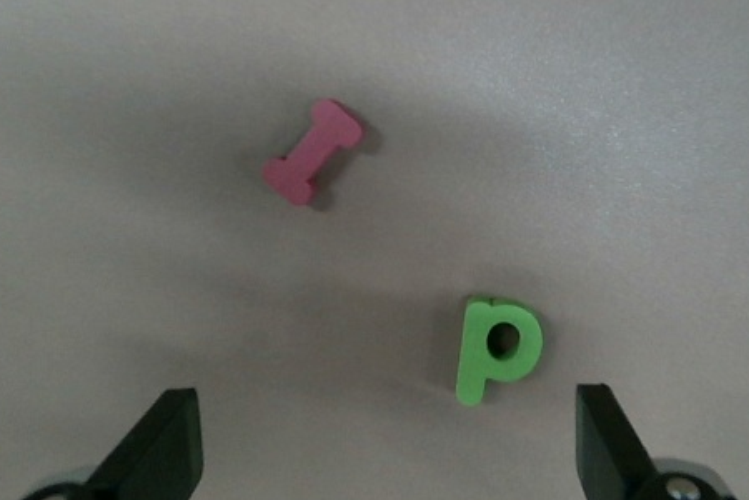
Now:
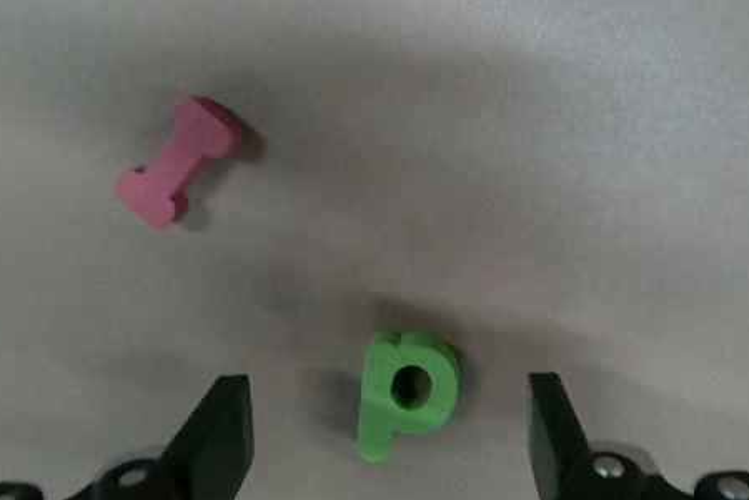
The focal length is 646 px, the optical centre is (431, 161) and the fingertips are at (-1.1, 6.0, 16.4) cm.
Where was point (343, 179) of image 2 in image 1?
[449, 169]
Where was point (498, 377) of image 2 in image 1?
[574, 337]
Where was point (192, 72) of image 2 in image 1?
[321, 78]
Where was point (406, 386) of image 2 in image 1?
[498, 338]
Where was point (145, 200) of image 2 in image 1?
[287, 183]
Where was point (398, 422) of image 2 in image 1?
[491, 371]
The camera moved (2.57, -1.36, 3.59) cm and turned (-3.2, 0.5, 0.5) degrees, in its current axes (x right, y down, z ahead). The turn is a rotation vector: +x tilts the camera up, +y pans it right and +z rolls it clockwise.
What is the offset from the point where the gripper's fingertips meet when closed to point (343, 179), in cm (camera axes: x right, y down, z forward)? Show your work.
In image 1: (449, 169)
Lens distortion: small
With the camera's turn undone = (449, 169) rotated by (3.2, -0.5, -0.5) degrees = (443, 133)
Parallax in x = 443 − 343 = 100 px
Pixels from centre = 443 − 431 = 12 px
Depth = (focal length × move right − pixels from centre × move ahead) ÷ parallax = (646 × 2.57 − 12 × 3.59) ÷ 100 = (1660.22 − 43.08) ÷ 100 = 1617.14 ÷ 100 = 16.2 cm
Right of the camera = (x − centre x) × depth ÷ focal length = (343 − 431) × 16.2 ÷ 646 = -2.2 cm
Down from the camera = (y − centre y) × depth ÷ focal length = (179 − 161) × 16.2 ÷ 646 = 0.5 cm
Offset = (right, down, depth) − fingertips = (-2.2, 0.5, 16.2) − (-1.1, 6.0, 16.4) = (-1.1, -5.5, -0.2) cm
Would closing now pinch that exact spot? no
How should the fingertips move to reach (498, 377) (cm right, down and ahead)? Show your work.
In image 1: (574, 337)
Lens distortion: small
With the camera's turn undone = (574, 337) rotated by (3.2, -0.5, -0.5) degrees = (568, 297)
Parallax in y = 297 − 377 = -80 px
Pixels from centre = 297 − 161 = 136 px
Depth = (focal length × move down − pixels from centre × move ahead) ÷ parallax = (646 × (-1.36) − 136 × 3.59) ÷ (-80) = (-878.56 − 488.24) ÷ (-80) = -1366.8 ÷ (-80) = 17.1 cm
Right of the camera = (x − centre x) × depth ÷ focal length = (498 − 431) × 17.1 ÷ 646 = 1.8 cm
Down from the camera = (y − centre y) × depth ÷ focal length = (377 − 161) × 17.1 ÷ 646 = 5.7 cm
Offset = (right, down, depth) − fingertips = (1.8, 5.7, 17.1) − (-1.1, 6.0, 16.4) = (2.9, -0.3, 0.7) cm
Would closing now pinch that exact spot? maybe
